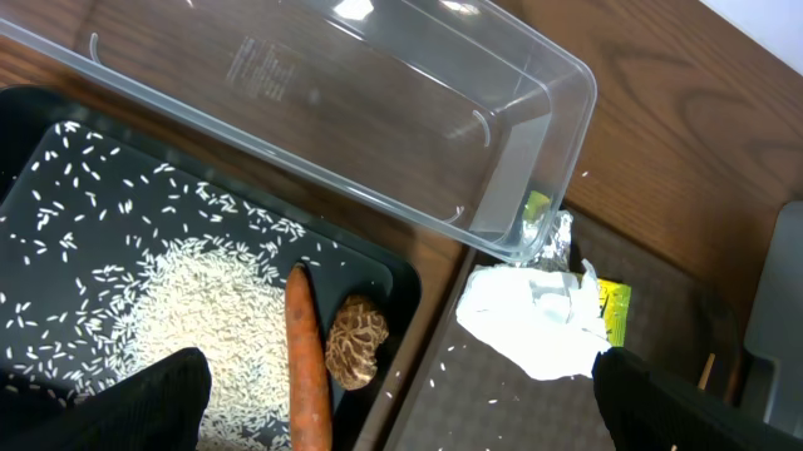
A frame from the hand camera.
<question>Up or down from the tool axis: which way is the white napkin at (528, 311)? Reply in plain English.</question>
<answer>You'd move down.</answer>
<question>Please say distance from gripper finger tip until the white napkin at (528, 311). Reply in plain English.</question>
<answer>The fingertips are 23.7 centimeters from the white napkin.</answer>
